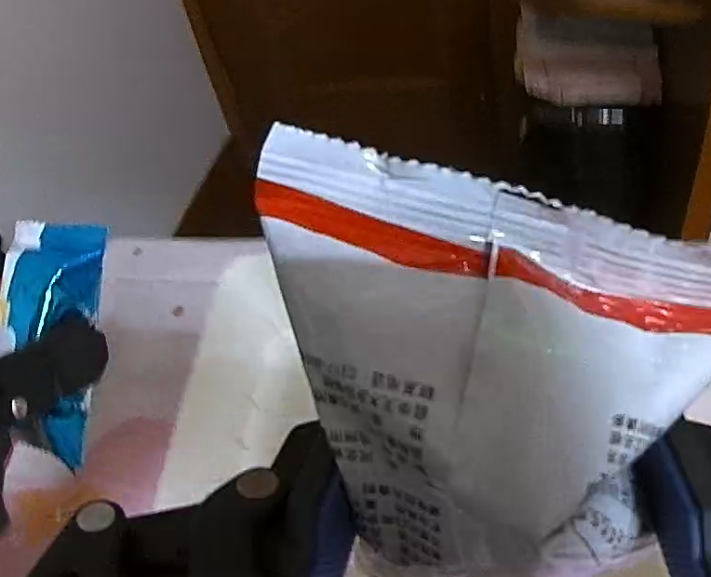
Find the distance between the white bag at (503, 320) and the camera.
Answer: 0.080 meters
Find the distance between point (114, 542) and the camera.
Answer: 0.073 meters
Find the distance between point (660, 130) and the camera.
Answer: 0.937 meters
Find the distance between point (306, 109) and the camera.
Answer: 1.662 meters
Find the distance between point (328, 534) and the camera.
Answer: 0.082 meters
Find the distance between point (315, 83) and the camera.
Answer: 1.575 meters
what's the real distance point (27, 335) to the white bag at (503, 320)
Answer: 0.131 meters
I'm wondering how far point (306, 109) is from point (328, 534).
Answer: 1.687 meters
